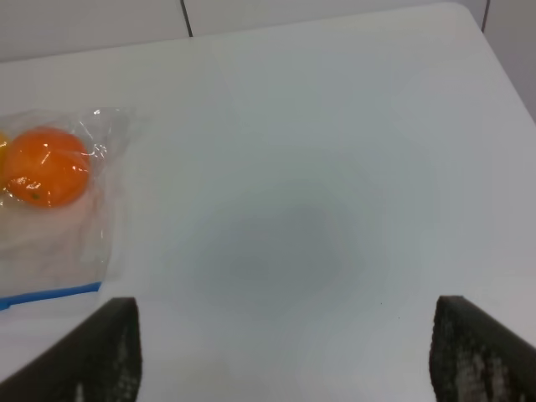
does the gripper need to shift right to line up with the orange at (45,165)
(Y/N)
N
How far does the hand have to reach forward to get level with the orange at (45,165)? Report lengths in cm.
34.1 centimeters
